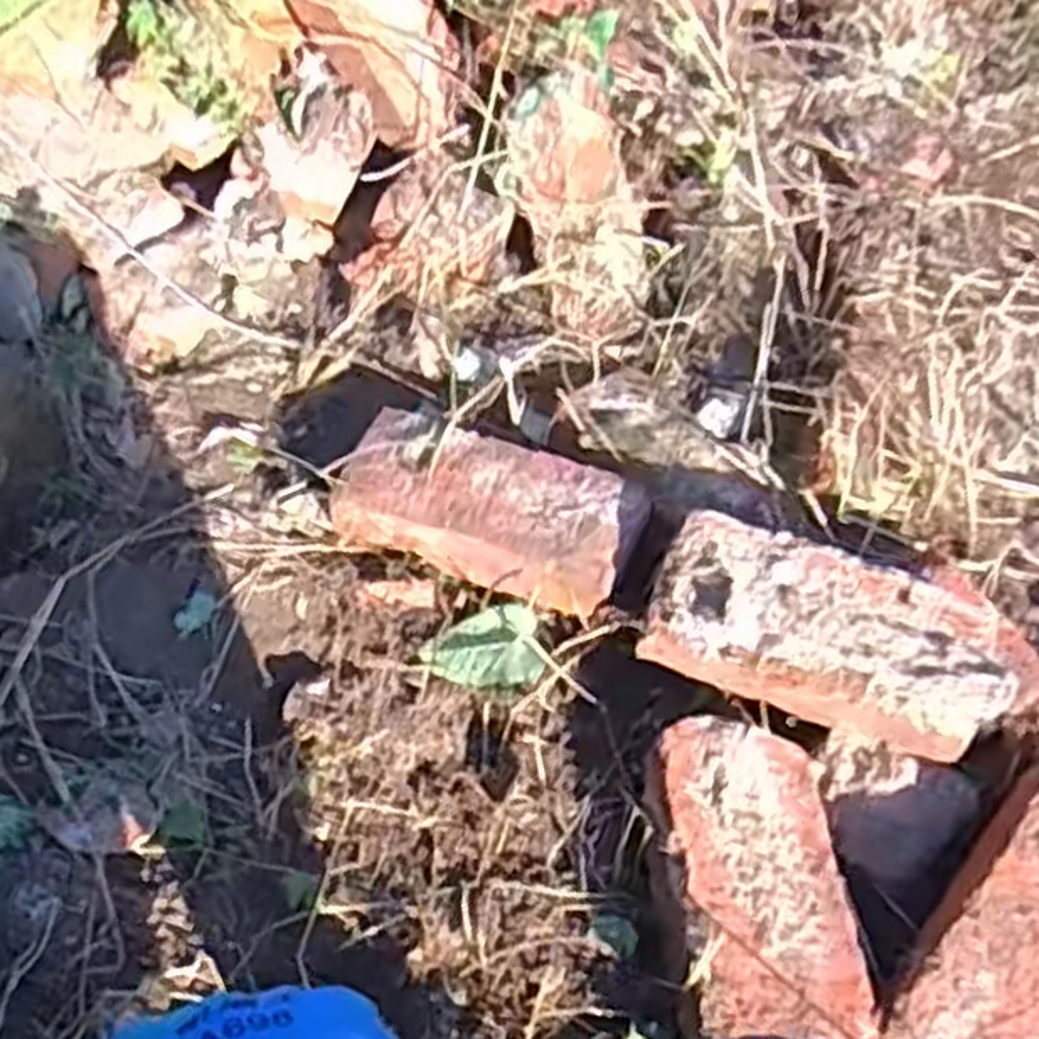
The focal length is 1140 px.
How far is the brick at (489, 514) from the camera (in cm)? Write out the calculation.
Opposite edges: (345, 461), (628, 558)
True span ≈ 24.9 cm
Apparent span = √((628 - 345)² + (558 - 461)²) = 299 px
Distance = focal length × true span / apparent span = 1140 × 24.9 / 299 = 94.9 cm
